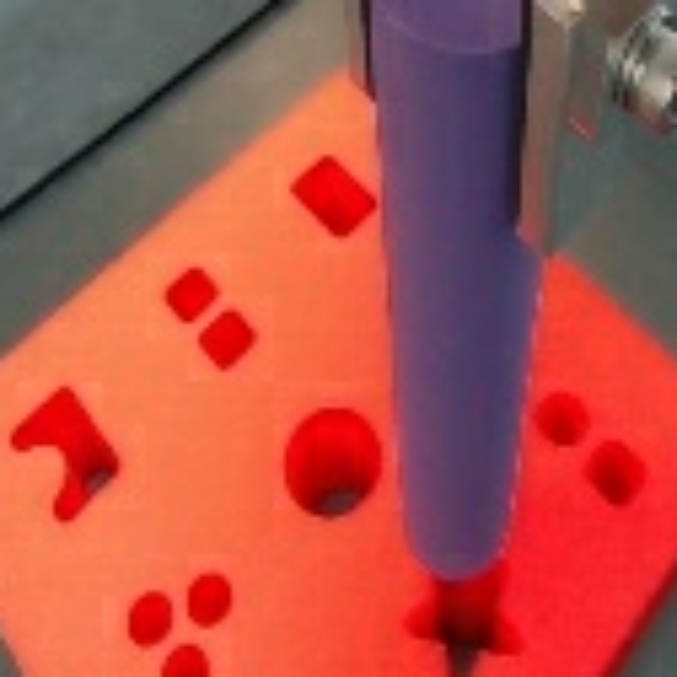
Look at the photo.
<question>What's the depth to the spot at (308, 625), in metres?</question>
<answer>Roughly 0.283 m</answer>
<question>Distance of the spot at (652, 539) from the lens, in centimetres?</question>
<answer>Roughly 28.2 cm</answer>
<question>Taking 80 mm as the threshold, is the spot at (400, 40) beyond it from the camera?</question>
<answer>Yes</answer>
